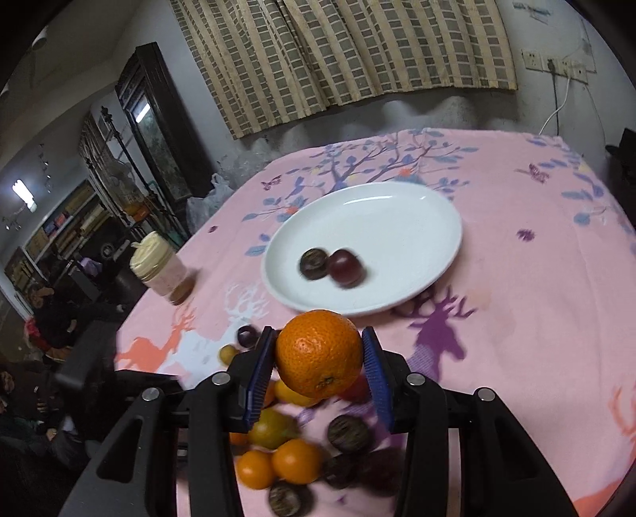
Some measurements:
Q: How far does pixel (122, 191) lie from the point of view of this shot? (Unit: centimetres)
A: 183.5 cm
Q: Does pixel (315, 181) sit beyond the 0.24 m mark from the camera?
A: yes
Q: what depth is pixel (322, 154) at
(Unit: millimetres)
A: 632 mm
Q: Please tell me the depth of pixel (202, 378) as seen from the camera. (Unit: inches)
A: 10.2 in
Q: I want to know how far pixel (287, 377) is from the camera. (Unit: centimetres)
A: 10.6 cm
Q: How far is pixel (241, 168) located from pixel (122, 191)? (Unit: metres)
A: 1.793 m
